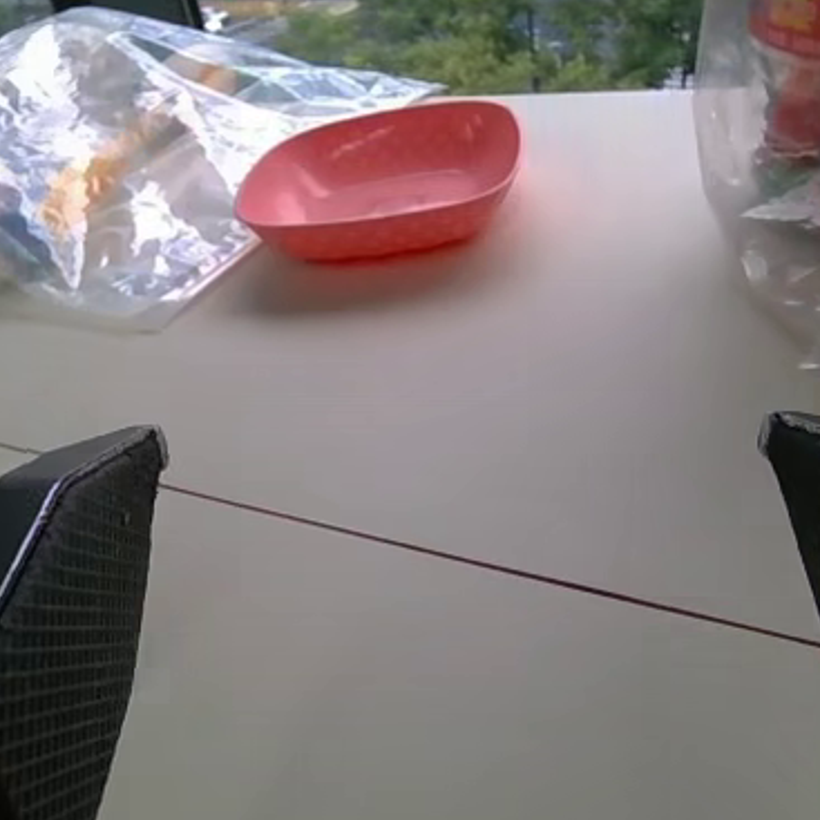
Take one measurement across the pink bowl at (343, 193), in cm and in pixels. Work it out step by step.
Physical span ≈ 15.2 cm
Edge pixels: (238, 215), (518, 159)
Apparent span = sqrt((518 - 238)^2 + (215 - 159)^2) = 286 px
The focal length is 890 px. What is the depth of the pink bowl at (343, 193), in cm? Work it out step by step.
Distance from the camera = focal length * physical span / apparent span = 890 * 15.2 / 286 = 47.3 cm
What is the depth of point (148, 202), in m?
0.514
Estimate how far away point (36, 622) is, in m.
0.066
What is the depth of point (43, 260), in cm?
49.0
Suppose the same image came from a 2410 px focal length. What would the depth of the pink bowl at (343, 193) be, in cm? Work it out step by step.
Distance from the camera = focal length * physical span / apparent span = 2410 * 15.2 / 286 = 128.1 cm
